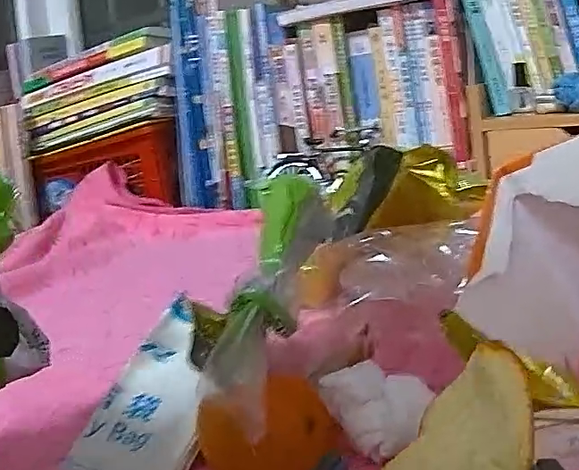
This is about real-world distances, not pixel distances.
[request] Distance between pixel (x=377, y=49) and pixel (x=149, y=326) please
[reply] 437 mm
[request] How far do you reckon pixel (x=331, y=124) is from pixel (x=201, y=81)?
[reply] 166 mm
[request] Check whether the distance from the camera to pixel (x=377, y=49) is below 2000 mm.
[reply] yes
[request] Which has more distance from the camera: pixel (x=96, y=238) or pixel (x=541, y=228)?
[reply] pixel (x=96, y=238)
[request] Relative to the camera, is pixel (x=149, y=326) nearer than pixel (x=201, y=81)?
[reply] yes
